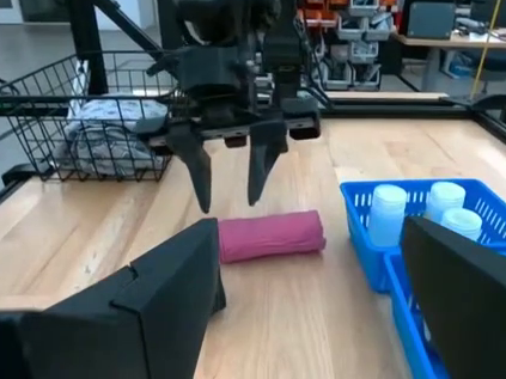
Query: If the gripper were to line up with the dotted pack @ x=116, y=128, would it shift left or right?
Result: My answer: left.
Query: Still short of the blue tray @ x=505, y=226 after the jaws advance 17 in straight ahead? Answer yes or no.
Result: no
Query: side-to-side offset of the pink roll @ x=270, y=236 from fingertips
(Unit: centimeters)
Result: 1.2 cm to the left or so.
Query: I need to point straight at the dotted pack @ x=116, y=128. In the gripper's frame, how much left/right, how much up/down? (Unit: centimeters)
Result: It's 20.6 cm to the left and 7.2 cm down in the gripper's frame.
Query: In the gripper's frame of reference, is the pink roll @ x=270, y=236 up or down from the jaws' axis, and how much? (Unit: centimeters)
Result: The TCP, moving up or down in the gripper's own frame to center on the pink roll @ x=270, y=236, needs to go 14.3 cm down.
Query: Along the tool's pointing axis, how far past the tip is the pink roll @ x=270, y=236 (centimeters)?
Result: 23.5 cm or so.
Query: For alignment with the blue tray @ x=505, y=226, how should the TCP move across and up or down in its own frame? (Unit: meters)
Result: To center the blue tray @ x=505, y=226 on the tool axis, the gripper moves 0.214 m to the right and 0.129 m down.
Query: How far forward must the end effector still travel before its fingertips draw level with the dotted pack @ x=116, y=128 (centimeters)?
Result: Approximately 37.6 cm.
